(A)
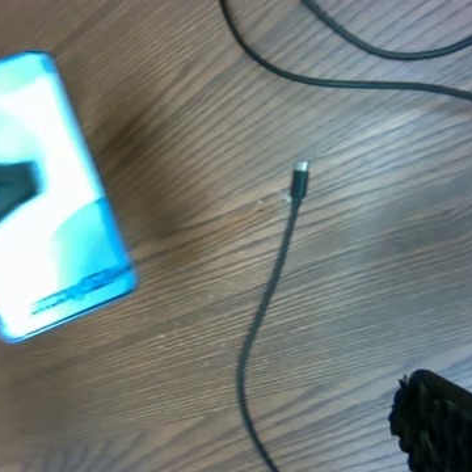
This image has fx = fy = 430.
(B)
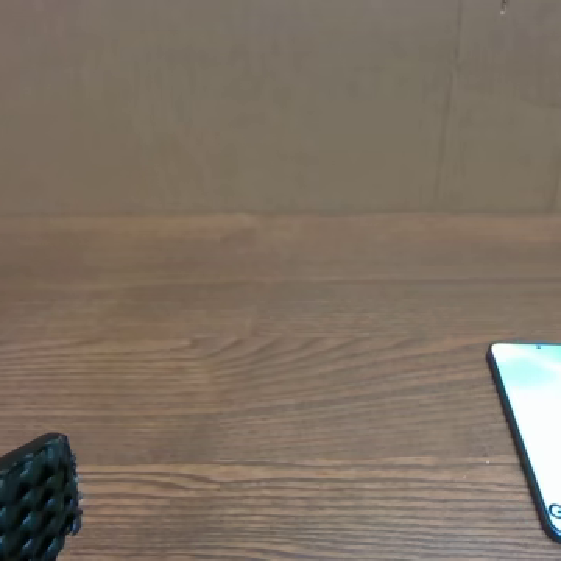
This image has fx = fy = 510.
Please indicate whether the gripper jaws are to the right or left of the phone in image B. left
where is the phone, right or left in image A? left
